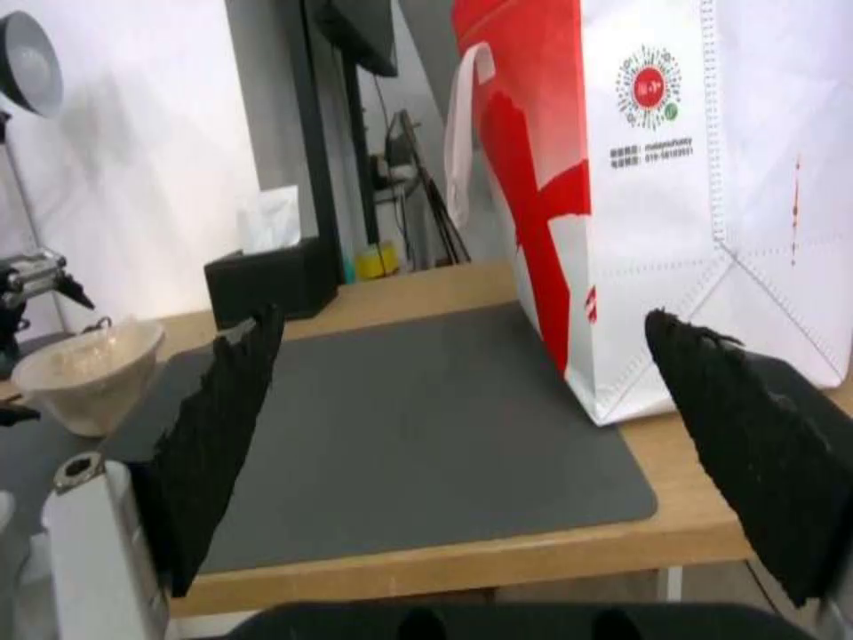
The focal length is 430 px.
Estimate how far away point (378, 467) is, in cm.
37.8
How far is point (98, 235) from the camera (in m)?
0.96
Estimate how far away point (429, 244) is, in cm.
335.9
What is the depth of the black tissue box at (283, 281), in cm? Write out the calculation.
Actual size ≈ 22.8 cm
Endpoints: (210, 296), (335, 272)
Size in pixels = √((335 − 210)² + (296 − 272)²) = 127 px
Distance from the camera = focal length × actual size ÷ size in pixels = 430 × 22.8 ÷ 127 = 77.2 cm
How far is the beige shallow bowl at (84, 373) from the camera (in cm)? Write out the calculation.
Actual size ≈ 14.9 cm
Endpoints: (52, 415), (123, 323)
Size in pixels = √((123 − 52)² + (415 − 323)²) = 116 px
Distance from the camera = focal length × actual size ÷ size in pixels = 430 × 14.9 ÷ 116 = 55.2 cm
